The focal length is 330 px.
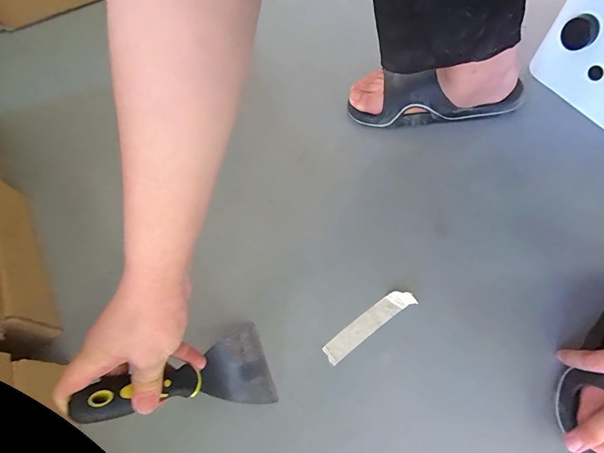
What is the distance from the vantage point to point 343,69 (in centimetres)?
82.3

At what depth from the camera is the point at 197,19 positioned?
0.203m

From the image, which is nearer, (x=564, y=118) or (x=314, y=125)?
(x=564, y=118)

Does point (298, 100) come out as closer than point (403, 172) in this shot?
No

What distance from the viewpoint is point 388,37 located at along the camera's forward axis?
16.21 inches

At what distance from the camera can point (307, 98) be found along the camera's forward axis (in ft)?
2.693

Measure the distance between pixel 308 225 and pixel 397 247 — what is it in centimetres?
16.9

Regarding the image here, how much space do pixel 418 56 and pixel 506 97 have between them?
20.1 centimetres

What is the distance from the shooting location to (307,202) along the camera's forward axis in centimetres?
54.7

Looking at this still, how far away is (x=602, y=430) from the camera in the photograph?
31.0cm

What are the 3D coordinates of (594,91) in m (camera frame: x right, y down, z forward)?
(0.452, -0.210, 0.505)

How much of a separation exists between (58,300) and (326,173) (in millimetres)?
487

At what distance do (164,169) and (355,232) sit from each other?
38.7 cm

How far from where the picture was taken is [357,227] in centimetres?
57.1

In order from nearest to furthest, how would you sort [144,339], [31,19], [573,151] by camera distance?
[144,339] < [573,151] < [31,19]

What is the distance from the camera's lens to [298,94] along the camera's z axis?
80.3 centimetres

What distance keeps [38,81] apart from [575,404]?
131.4cm

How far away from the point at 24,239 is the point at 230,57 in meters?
0.480

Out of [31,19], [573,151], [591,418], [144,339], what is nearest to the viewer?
[144,339]

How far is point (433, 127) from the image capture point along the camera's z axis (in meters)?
0.575

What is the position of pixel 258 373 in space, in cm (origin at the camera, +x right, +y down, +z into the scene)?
(-5.1, 17.4, 38.9)

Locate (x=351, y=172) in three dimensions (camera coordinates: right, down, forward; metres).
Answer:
(0.087, -0.094, 0.568)
